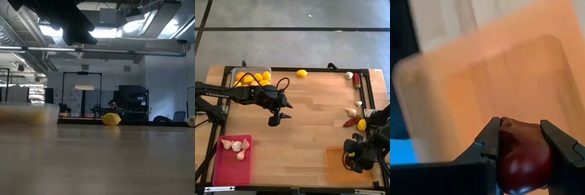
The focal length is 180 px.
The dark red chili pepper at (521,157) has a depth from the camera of 7 cm.
